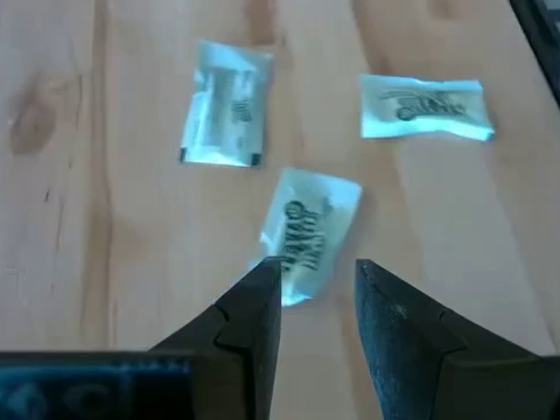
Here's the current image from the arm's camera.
The distance from the camera to pixel (364,132) is one hundred seventy-three millimetres.
Pixel (522,261) appears at a camera distance of one hundred fifty-eight millimetres.
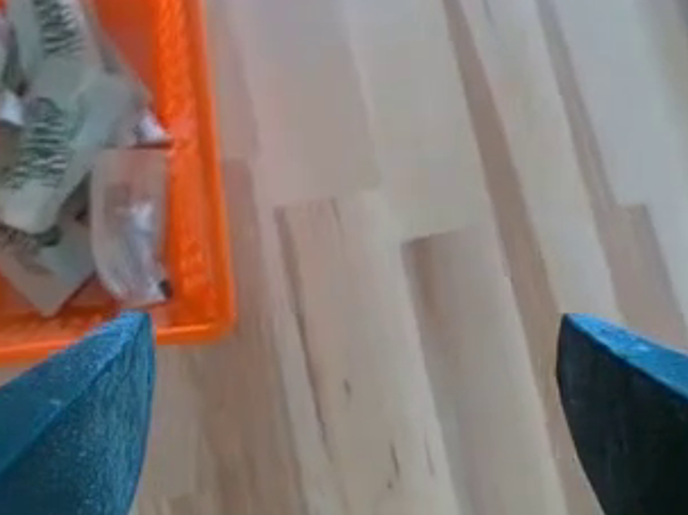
The distance from the camera to pixel (364,191) is two hundred ninety-seven millimetres.
Pixel (396,82) appears at a camera distance of three hundred six millimetres.
